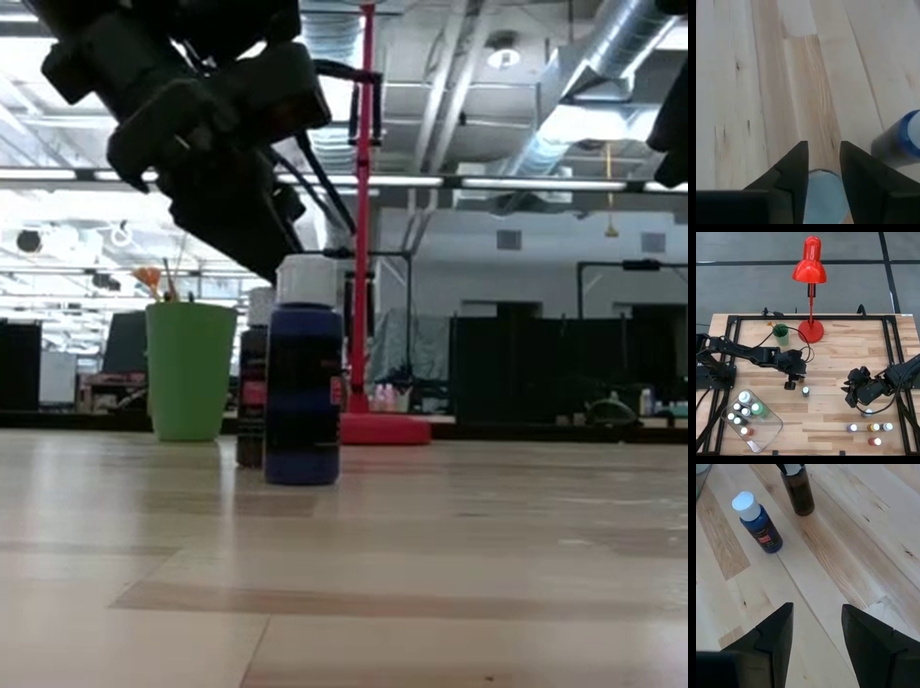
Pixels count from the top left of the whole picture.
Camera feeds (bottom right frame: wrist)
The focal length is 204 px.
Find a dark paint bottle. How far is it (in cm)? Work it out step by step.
Pixel: (800, 495)
Endpoints: (787, 491), (809, 482)
Apparent span = √((809 - 787)² + (491 - 482)²) = 24 px
Actual span ≈ 3.2 cm
Distance = focal length × actual span / apparent span = 204 × 3.2 / 24 = 27.2 cm
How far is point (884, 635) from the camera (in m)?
0.069
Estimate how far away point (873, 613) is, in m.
0.247
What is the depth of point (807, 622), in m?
0.261
